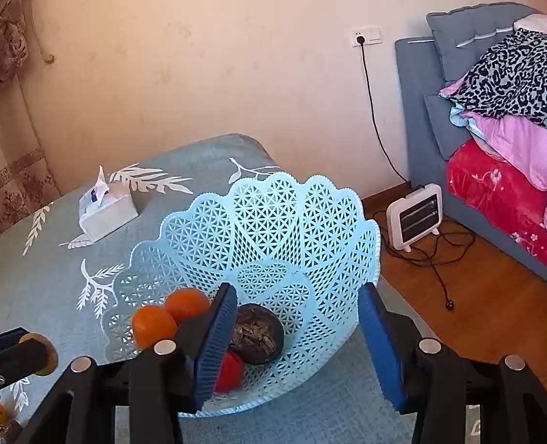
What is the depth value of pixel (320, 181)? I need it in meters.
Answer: Around 0.241 meters.
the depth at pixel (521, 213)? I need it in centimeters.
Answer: Around 82.7 centimeters.
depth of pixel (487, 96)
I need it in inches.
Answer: Around 37.0 inches.
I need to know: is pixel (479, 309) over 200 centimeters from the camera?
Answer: No.
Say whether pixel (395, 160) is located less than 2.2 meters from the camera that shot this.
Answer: Yes.
